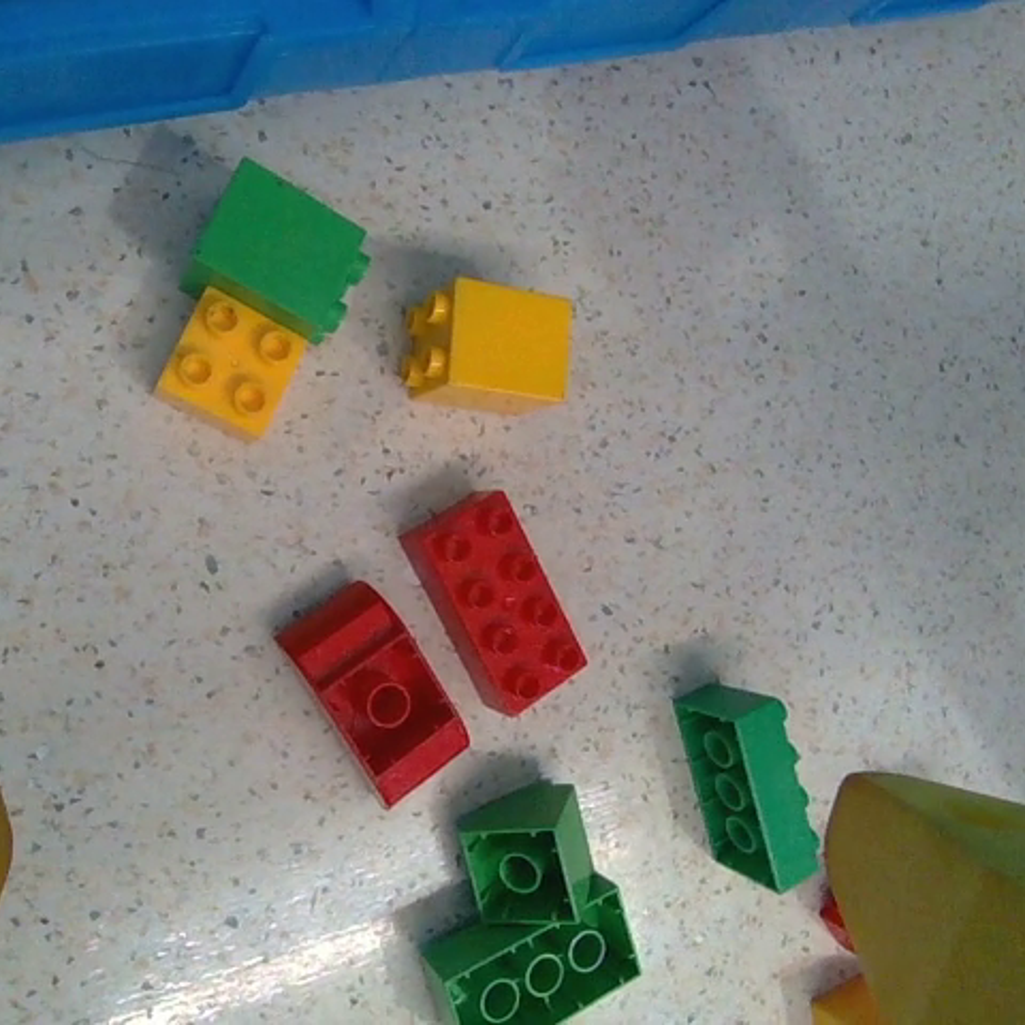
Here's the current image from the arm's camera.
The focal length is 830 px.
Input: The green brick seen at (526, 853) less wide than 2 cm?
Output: No.
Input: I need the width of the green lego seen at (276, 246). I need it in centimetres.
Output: roughly 3.9 cm
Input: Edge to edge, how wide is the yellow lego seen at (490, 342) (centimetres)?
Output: About 4.9 cm across.
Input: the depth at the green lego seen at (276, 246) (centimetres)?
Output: Depth: 22.0 cm.
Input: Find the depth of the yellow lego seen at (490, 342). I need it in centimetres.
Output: That's 24.1 cm.
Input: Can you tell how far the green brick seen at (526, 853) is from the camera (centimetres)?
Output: Depth: 25.2 cm.
